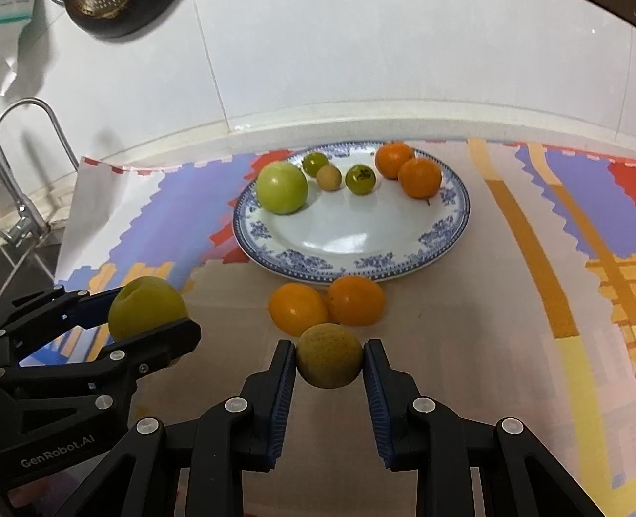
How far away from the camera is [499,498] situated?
0.04 m

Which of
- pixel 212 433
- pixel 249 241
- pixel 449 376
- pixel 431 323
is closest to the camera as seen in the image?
pixel 212 433

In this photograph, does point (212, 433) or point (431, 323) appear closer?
point (212, 433)

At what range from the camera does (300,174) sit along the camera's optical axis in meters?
0.27

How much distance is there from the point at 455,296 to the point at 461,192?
0.11 metres

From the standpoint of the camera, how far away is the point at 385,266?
204 millimetres

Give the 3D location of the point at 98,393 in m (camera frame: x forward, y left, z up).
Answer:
(0.081, 0.082, -0.049)

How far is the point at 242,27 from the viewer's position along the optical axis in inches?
10.62

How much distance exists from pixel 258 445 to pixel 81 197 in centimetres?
44.0

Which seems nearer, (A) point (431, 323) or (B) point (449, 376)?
(B) point (449, 376)

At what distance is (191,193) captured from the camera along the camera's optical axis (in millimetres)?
354

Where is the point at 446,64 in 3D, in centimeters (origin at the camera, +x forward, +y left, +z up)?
(27.5, -14.7, 22.8)

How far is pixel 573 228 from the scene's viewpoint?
213 mm

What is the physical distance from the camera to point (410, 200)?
267 mm

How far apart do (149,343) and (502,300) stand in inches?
8.38

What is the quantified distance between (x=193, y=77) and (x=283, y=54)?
0.13 m

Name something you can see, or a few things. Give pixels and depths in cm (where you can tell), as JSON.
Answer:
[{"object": "blue-and-white plate", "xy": [349, 268]}, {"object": "green apple", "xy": [282, 188], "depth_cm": 26.1}, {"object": "small tan-yellow fruit", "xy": [330, 355], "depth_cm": 10.9}]

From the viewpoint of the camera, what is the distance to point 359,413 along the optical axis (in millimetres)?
147
